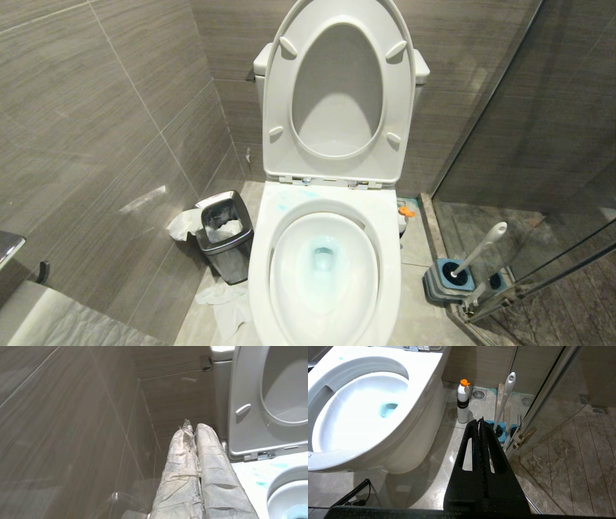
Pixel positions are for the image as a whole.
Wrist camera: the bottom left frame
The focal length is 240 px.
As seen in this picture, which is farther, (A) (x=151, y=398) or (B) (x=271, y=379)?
(A) (x=151, y=398)

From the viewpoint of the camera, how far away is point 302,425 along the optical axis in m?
0.650

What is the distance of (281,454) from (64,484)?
61.3 cm

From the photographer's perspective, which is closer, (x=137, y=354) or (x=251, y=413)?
(x=251, y=413)

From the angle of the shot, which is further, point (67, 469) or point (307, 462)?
point (307, 462)

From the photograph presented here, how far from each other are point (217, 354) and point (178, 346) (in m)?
0.278

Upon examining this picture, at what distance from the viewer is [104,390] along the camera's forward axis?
0.570 metres

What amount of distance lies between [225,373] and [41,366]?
1.504ft

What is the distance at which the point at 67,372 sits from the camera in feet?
1.375

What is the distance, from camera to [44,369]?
35.7cm

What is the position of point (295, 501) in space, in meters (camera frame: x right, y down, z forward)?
(0.439, 0.213, 0.703)

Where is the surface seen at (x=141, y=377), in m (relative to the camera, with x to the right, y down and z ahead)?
(-0.044, -0.210, 0.954)

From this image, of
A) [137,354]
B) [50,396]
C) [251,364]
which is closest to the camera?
[50,396]

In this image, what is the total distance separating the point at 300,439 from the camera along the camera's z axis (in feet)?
2.214

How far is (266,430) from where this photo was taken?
0.666 m

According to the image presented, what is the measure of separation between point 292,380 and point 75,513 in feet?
1.999

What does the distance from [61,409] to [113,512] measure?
0.259 m

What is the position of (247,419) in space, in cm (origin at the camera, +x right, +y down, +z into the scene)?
(25.7, -3.6, 65.1)

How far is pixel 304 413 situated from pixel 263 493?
9.85 inches

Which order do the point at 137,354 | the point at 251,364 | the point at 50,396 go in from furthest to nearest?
the point at 137,354 > the point at 251,364 > the point at 50,396

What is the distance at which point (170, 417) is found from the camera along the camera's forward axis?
1.069 metres

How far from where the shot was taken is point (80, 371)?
0.467m

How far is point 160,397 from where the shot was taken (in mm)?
1013
